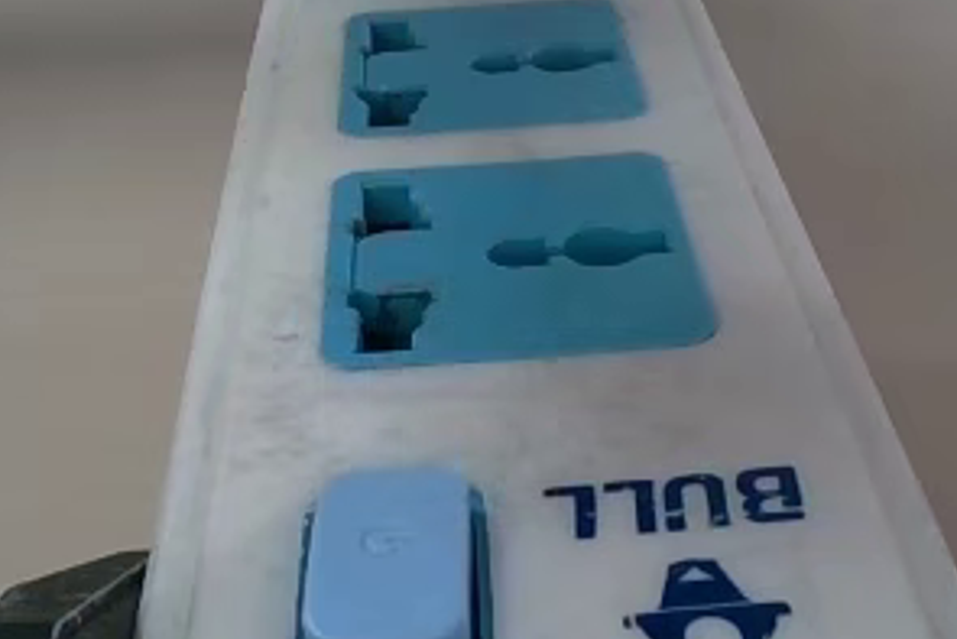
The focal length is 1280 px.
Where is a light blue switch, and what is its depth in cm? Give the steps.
Position in the image: (394, 582)
Endpoints: (300, 583), (481, 583)
Span in pixels = 481 − 300 = 181 px
Real span ≈ 1.1 cm
Depth = focal length × real span / span in pixels = 1280 × 1.1 / 181 = 7.8 cm
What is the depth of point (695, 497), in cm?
8.4
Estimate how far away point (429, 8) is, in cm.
14.7
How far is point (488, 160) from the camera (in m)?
0.119
